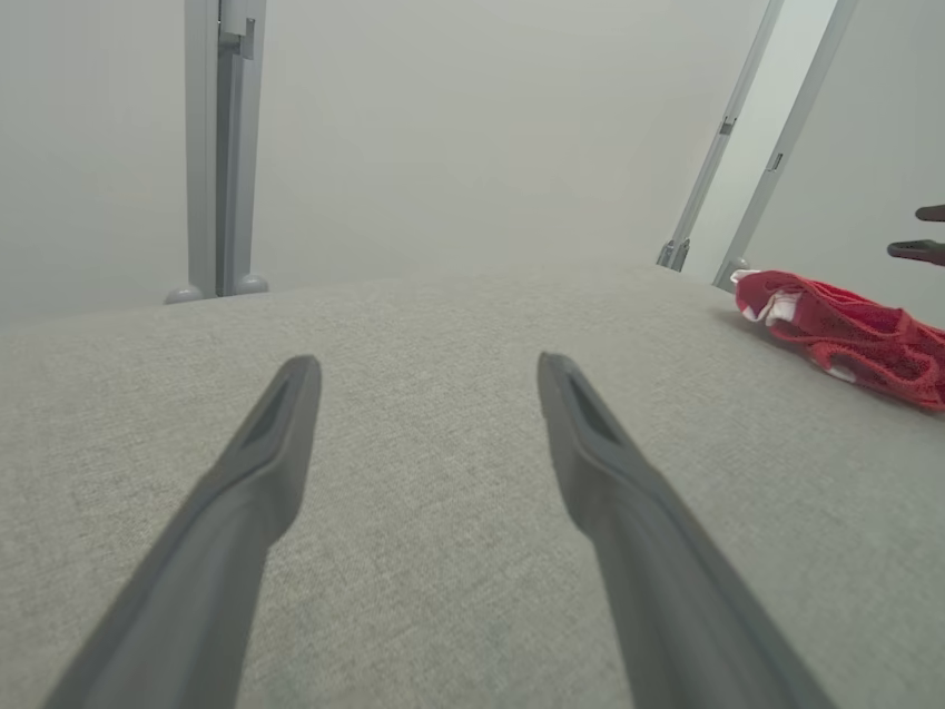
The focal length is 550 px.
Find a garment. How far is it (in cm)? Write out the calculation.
Location: (860, 342)
Edge pixels: (847, 381), (871, 300)
Apparent size = √((871 - 847)² + (381 - 300)²) = 84 px
Actual size ≈ 5.3 cm
Depth = focal length × actual size / apparent size = 550 × 5.3 / 84 = 34.7 cm
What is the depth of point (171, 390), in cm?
21.2
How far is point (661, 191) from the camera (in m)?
1.063
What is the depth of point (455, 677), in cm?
13.0
